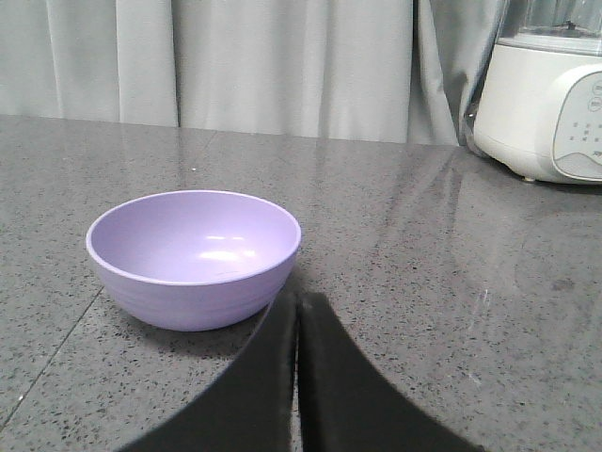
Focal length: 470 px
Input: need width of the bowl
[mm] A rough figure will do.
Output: 113 mm.
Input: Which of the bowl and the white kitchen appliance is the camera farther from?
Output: The white kitchen appliance.
